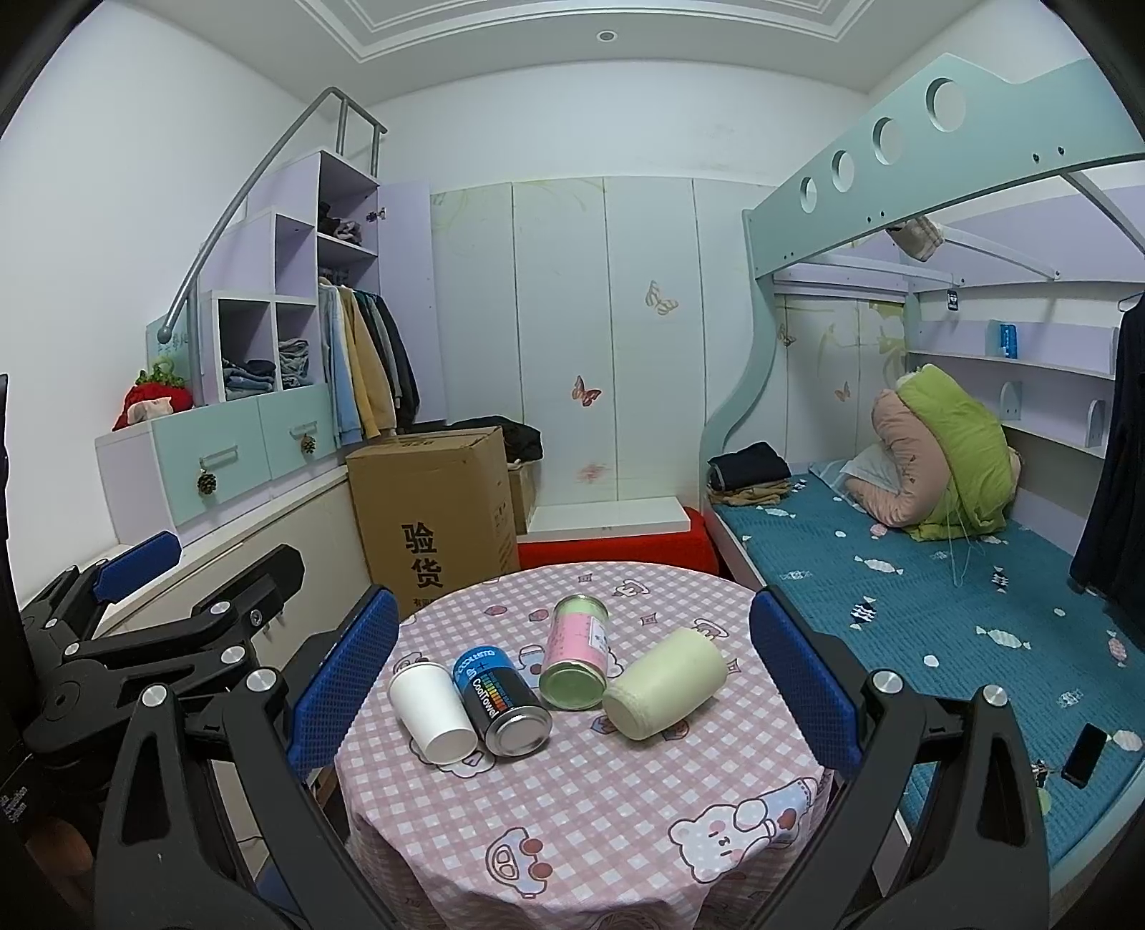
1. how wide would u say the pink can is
The estimated width of the pink can is 6.2 cm.
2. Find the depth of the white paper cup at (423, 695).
The white paper cup at (423, 695) has a depth from the camera of 35.6 cm.
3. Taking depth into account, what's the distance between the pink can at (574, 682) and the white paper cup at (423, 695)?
The distance separating the pink can at (574, 682) and the white paper cup at (423, 695) is roughly 14.6 cm.
